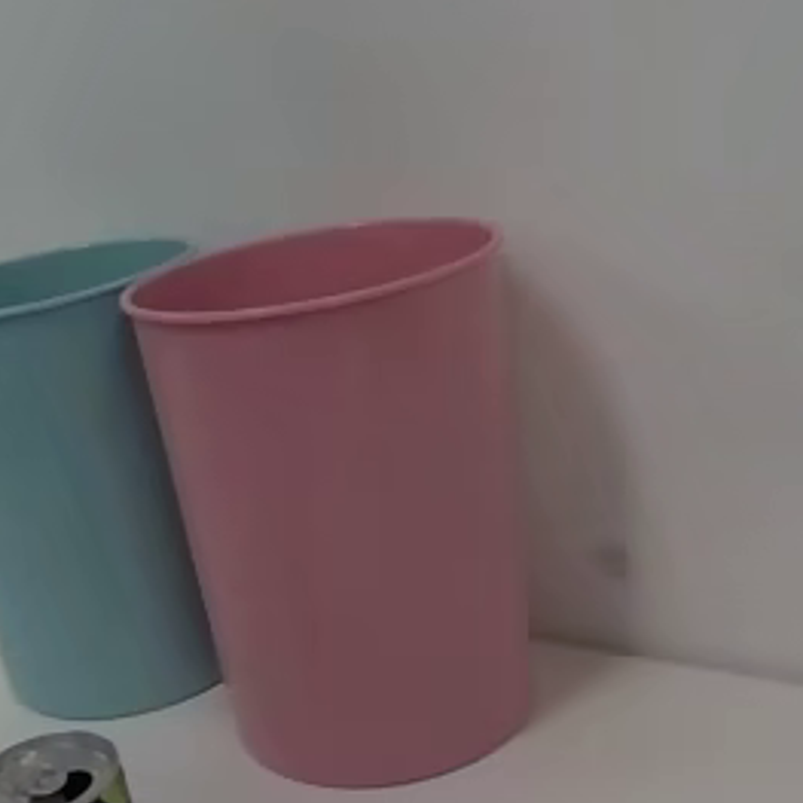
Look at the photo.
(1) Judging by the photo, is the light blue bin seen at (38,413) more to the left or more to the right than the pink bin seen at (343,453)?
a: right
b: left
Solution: b
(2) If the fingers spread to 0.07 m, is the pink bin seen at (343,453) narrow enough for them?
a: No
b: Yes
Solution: a
